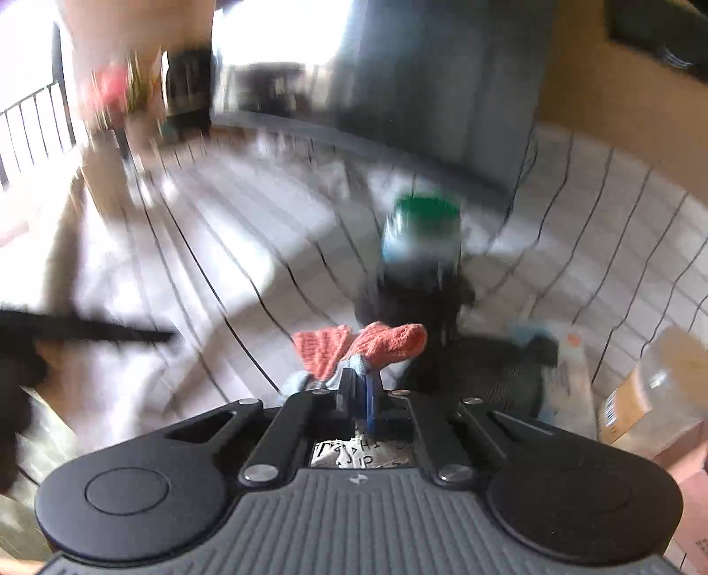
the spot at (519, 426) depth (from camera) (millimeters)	68
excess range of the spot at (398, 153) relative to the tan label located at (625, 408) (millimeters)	179
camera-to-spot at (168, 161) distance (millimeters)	601
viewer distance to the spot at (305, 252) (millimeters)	314
